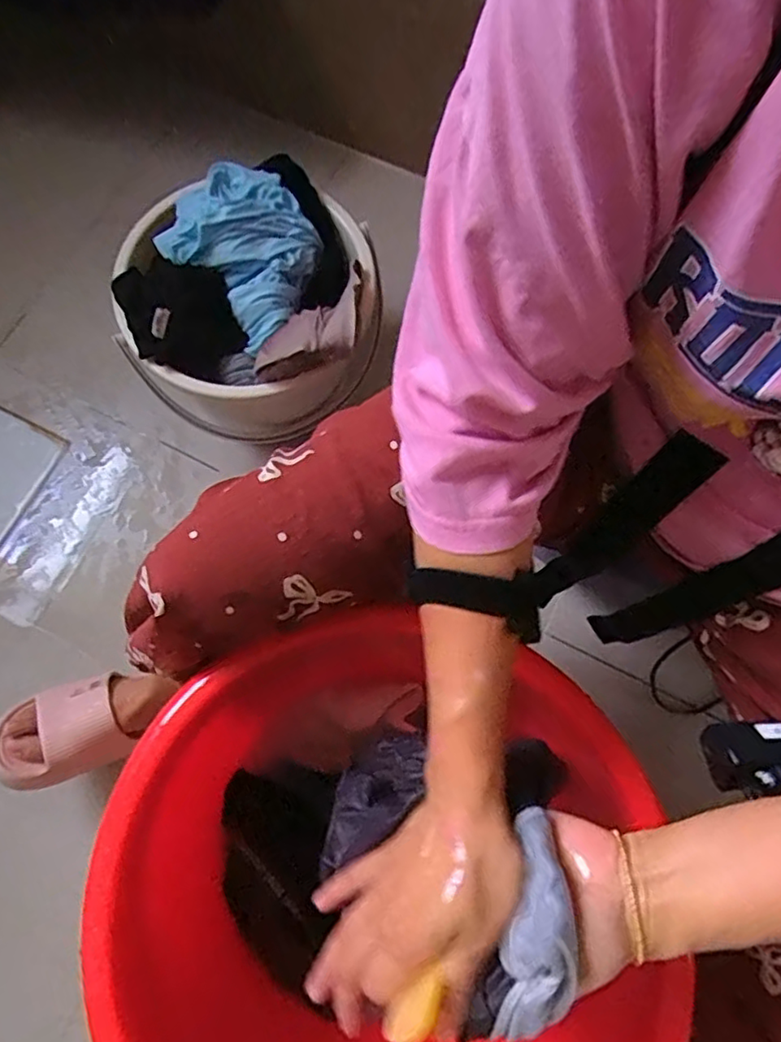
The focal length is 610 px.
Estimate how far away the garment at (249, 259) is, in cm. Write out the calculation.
Opposite edges: (191, 186), (298, 309)
Real size: about 17.5 cm
Size in pixels = sqrt((298 - 191)^2 + (309 - 186)^2) = 163 px
Distance = focal length * real size / size in pixels = 610 * 17.5 / 163 = 65.5 cm
